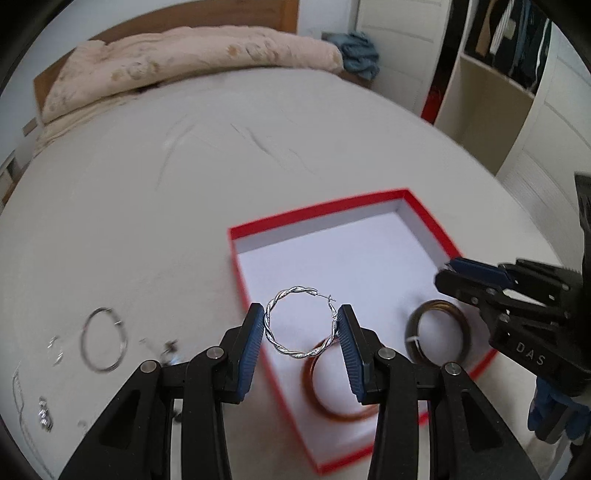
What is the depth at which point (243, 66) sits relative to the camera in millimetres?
736

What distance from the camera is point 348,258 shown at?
0.22 m

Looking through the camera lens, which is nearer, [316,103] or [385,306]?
[385,306]

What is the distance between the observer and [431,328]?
185 mm

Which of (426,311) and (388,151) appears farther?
(388,151)

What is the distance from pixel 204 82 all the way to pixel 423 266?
0.94m

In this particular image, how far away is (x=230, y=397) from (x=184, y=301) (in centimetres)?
14.9

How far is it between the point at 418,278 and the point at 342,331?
0.15m

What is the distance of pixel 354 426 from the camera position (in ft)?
0.44

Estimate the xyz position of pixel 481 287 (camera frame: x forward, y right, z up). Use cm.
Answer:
(12.5, 13.1, -2.6)

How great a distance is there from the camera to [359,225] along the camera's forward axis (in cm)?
24.6

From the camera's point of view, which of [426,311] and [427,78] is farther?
[427,78]

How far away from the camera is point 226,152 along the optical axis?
330mm

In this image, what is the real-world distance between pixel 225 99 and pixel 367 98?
17.87 inches

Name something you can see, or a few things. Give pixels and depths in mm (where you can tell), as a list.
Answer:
- amber bangle (332, 391)
- twisted silver hoop (301, 327)
- bed (148, 185): 277 mm
- large plain hoop (103, 343)

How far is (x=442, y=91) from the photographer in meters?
0.89

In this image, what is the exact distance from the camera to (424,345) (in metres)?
0.17

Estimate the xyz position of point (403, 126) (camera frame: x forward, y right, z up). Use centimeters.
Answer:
(48.7, 26.9, 32.6)
